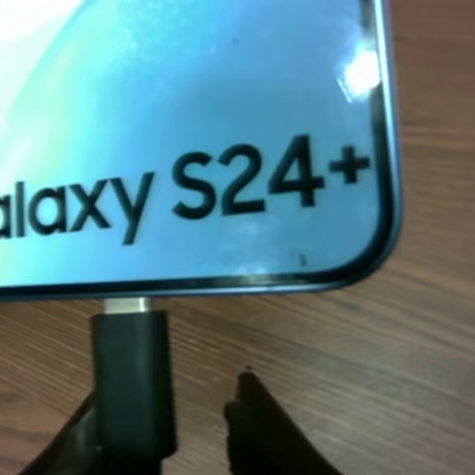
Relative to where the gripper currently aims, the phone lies 0.4 cm to the left and 5.6 cm up.
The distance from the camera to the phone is 6.6 cm.
